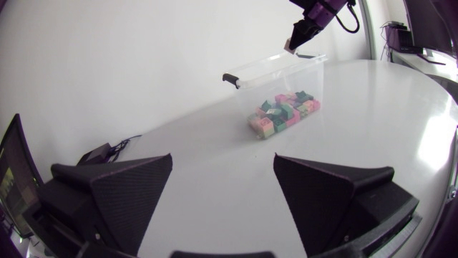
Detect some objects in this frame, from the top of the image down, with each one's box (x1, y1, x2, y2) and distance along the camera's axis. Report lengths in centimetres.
- clear plastic container: [223, 52, 327, 138], 37.1 cm
- black electronic device: [77, 143, 112, 166], 59.4 cm

